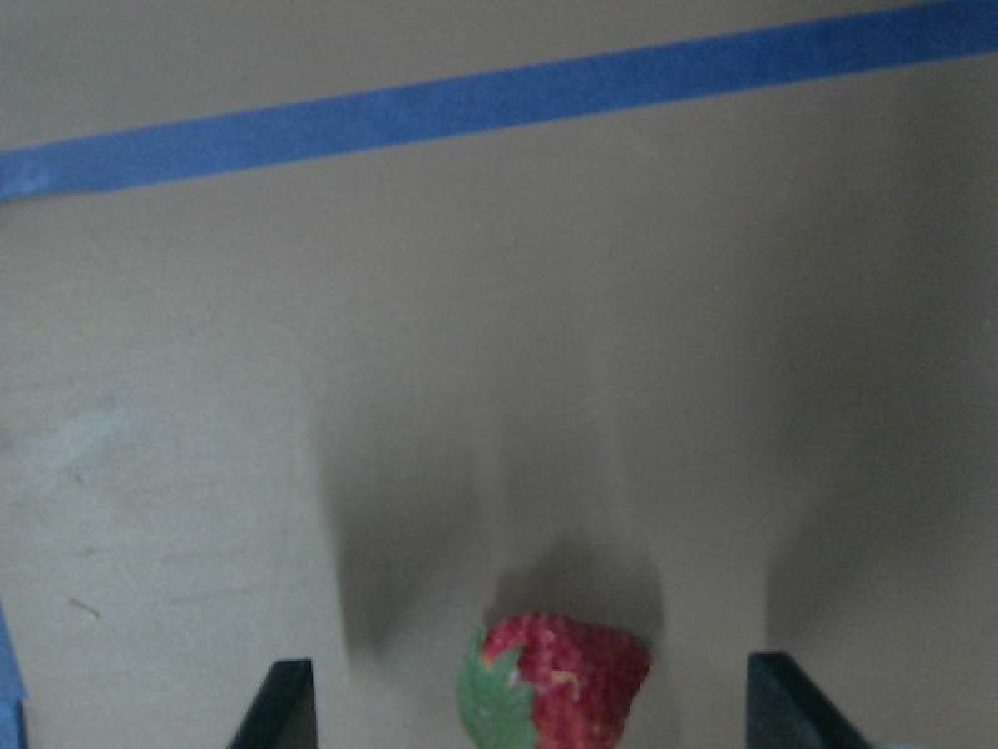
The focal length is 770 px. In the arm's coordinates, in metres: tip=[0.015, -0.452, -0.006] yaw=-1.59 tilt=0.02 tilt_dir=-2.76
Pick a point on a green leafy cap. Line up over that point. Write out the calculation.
Green leafy cap: at (493, 698)
Spot straight below the gripper: (526, 680)
Error right in the image ~ -0.007 m
Error up in the image ~ 0.009 m (measured parallel to the ground, though from here the point appears below the landing spot)
Image right, in the arm's axes = (cos(yaw), sin(yaw)) = (cos(-1.59), sin(-1.59)) = (-0.019, -1.000)
Image up, in the arm's axes = (-sin(yaw), cos(yaw)) = (1.000, -0.019)
Move = error right * image right + error up * image up = -0.007 * (-0.019, -1.000) + 0.009 * (1.000, -0.019) = (0.009, 0.007) m
Goal = tip + move = (0.015, -0.452) + (0.009, 0.007) = (0.024, -0.445) m
Distance to move = sqrt(0.009**2 + 0.007**2) = 0.011 m
Already lined up (within 0.02 m)? 0.011 < 0.02, so yes
